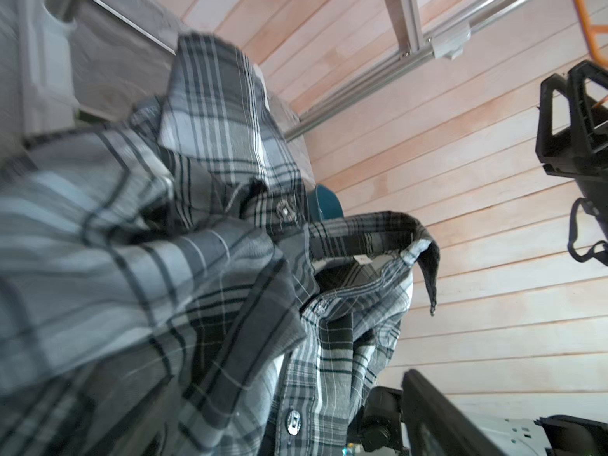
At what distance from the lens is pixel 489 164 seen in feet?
2.212

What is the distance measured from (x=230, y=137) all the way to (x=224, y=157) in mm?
17

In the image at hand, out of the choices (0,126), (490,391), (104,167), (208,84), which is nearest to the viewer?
(104,167)

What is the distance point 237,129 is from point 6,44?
0.257 metres

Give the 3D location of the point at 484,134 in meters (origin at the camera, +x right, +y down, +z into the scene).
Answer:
(0.447, -0.218, 0.678)

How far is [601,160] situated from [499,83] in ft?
1.722

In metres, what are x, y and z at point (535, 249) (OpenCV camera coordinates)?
(0.535, 0.047, 0.631)

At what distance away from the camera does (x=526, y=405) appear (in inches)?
25.18

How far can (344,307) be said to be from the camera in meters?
0.235

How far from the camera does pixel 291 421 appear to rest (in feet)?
0.584

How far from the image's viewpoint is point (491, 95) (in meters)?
0.671

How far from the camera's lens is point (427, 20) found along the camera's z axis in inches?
26.33

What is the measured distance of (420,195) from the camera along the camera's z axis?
74.7 centimetres

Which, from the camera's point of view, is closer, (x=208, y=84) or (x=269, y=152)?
(x=208, y=84)

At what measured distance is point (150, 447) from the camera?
0.062 metres

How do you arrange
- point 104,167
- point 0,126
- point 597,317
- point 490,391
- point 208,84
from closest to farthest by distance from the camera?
point 104,167
point 208,84
point 0,126
point 597,317
point 490,391

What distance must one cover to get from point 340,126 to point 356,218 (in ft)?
2.022

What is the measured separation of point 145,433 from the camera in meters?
0.062

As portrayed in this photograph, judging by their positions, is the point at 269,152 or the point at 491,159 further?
the point at 491,159

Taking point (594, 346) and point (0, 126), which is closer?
point (0, 126)

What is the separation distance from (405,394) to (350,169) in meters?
0.794

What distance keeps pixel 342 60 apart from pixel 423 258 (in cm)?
64.0

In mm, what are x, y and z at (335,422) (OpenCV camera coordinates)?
(23, 138, 196)
